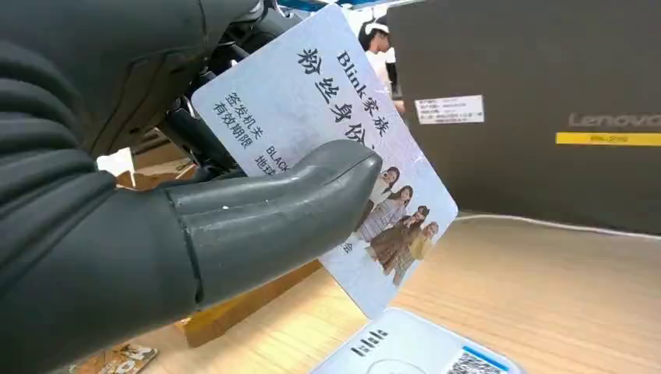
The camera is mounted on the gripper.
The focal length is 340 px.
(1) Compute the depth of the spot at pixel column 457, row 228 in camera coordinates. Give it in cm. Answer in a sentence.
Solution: The spot at pixel column 457, row 228 lies at roughly 35.4 cm from the camera.
